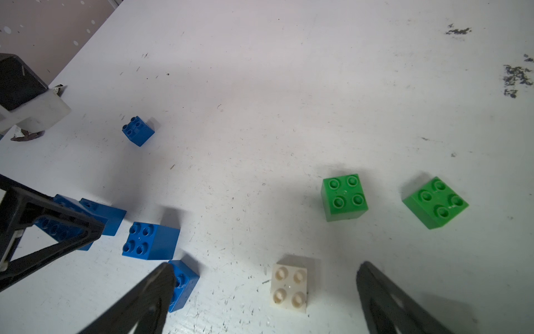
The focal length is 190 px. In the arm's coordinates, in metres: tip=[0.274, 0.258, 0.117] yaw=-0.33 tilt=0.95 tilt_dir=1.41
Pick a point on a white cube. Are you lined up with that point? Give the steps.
White cube: at (290, 286)
Going straight down, the gripper lands at: (288, 270)
Gap right in the image ~ 0.002 m
Gap up in the image ~ -0.012 m
Image right, in the arm's axes = (cos(yaw), sin(yaw)) = (cos(-0.33), sin(-0.33)) = (0.946, -0.324)
Image up, in the arm's axes = (-sin(yaw), cos(yaw)) = (0.324, 0.946)
Move = gap right * image right + gap up * image up = 0.002 * (0.946, -0.324) + (-0.012) * (0.324, 0.946) = (-0.002, -0.012) m
New position = tip + move = (0.274, 0.258) + (-0.002, -0.012) = (0.272, 0.246) m
Distance to move = sqrt((-0.002)**2 + (-0.012)**2) = 0.012 m
Lined up (within 0.02 m)? 0.012 < 0.02, so yes
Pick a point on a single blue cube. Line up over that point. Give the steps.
Single blue cube: at (138, 130)
Going straight down, the gripper lands at: (288, 270)
Gap right in the image ~ -0.218 m
Gap up in the image ~ 0.171 m
Image right, in the arm's axes = (cos(yaw), sin(yaw)) = (cos(-0.33), sin(-0.33)) = (0.946, -0.324)
Image up, in the arm's axes = (-sin(yaw), cos(yaw)) = (0.324, 0.946)
Move = gap right * image right + gap up * image up = -0.218 * (0.946, -0.324) + 0.171 * (0.324, 0.946) = (-0.151, 0.232) m
New position = tip + move = (0.274, 0.258) + (-0.151, 0.232) = (0.123, 0.490) m
Distance to move = sqrt((-0.151)**2 + 0.232**2) = 0.277 m
Lined up to begin with (within 0.02 m)? 0.277 >= 0.02, so no
